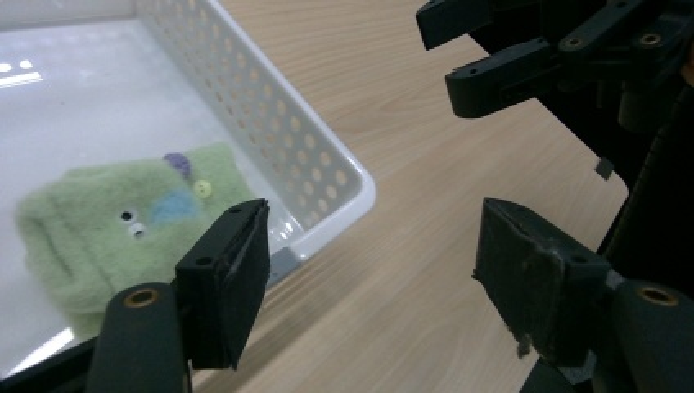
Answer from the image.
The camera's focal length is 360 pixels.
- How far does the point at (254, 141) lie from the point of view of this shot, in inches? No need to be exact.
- 10in
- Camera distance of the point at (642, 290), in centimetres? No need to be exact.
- 6cm
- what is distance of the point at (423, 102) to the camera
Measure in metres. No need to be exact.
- 0.41m
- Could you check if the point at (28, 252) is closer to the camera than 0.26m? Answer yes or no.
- yes
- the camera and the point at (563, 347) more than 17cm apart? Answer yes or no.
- no
